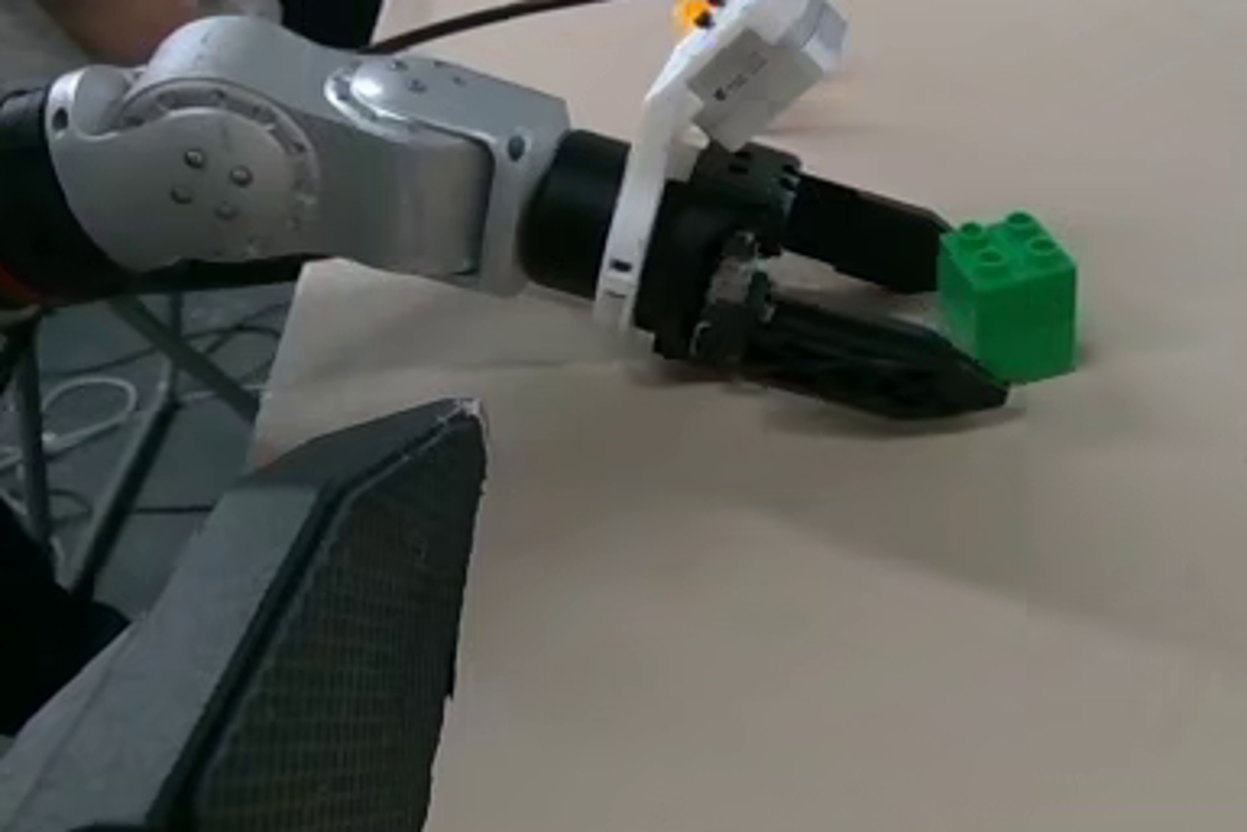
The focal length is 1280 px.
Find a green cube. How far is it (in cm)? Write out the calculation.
Pixel: (1008, 283)
Opposite edges: (1007, 218), (1007, 380)
Span in pixels = 380 − 218 = 162 px
True span ≈ 4.7 cm
Depth = focal length × true span ÷ span in pixels = 1280 × 4.7 ÷ 162 = 37.1 cm
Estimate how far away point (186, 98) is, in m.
0.33
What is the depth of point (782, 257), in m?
0.43
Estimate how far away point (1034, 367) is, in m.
0.37
